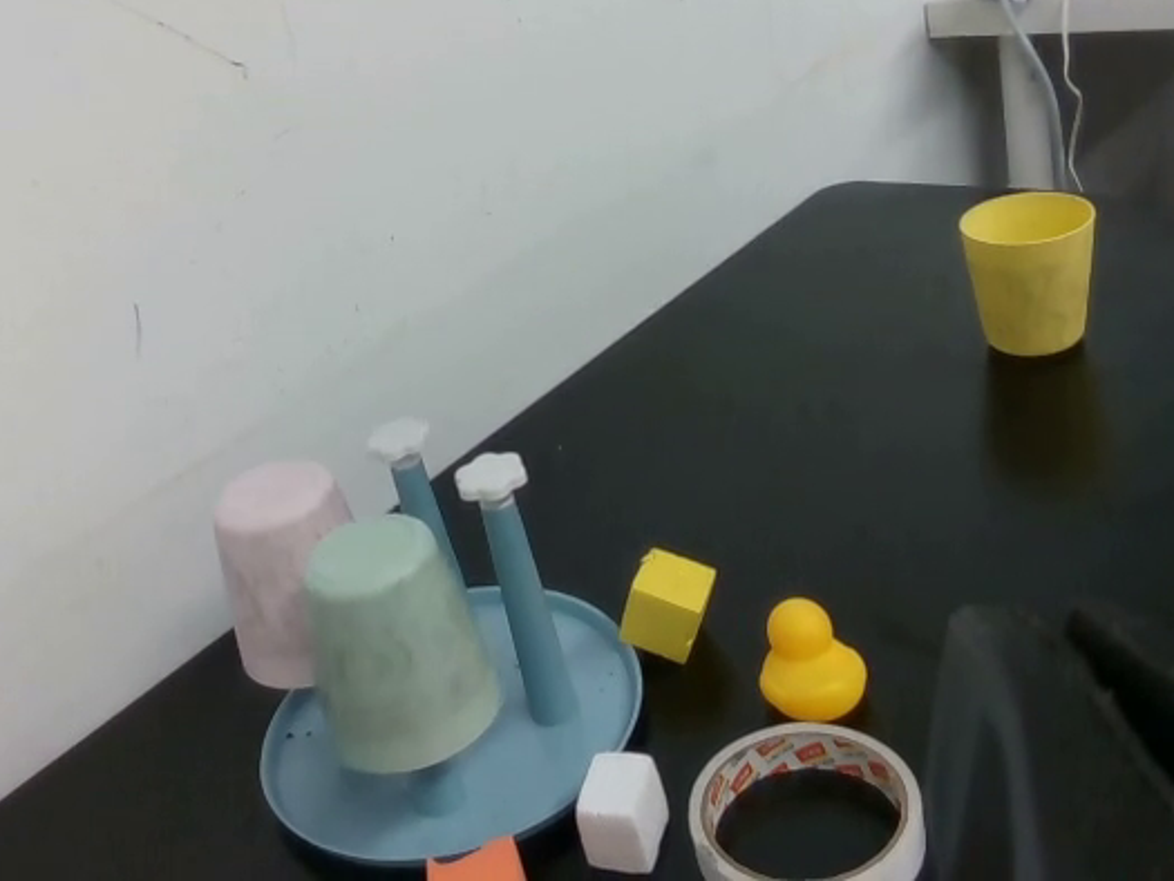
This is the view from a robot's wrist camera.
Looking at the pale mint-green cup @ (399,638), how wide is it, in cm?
Somewhere near 6.6 centimetres.
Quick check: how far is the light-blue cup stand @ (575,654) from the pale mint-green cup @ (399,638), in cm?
My estimate is 17.3 centimetres.
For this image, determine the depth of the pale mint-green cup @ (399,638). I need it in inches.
20.9 inches from the camera.
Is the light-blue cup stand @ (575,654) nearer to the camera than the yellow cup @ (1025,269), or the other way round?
The light-blue cup stand, by the look of it.
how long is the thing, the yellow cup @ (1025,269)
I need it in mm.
Looks like 109 millimetres.
